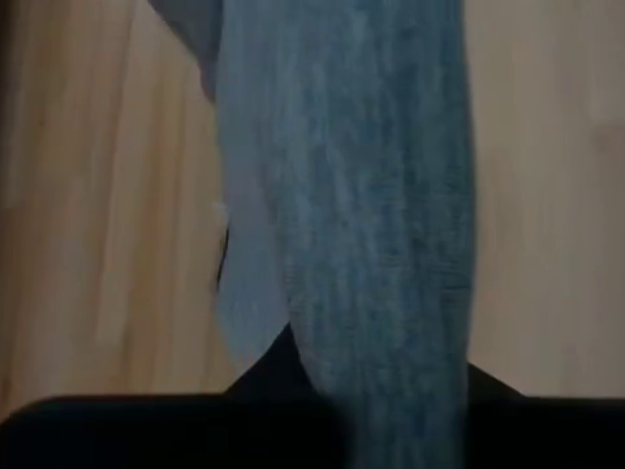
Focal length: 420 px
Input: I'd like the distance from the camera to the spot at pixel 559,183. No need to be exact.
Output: I'd estimate 28 cm.
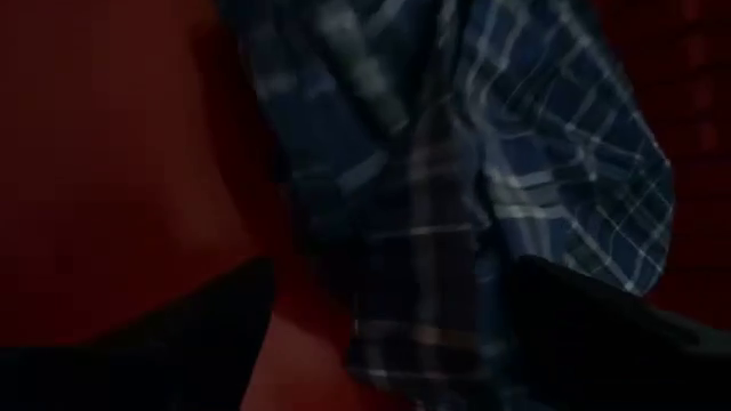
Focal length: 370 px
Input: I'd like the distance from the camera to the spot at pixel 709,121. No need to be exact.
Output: I'd estimate 28 cm.
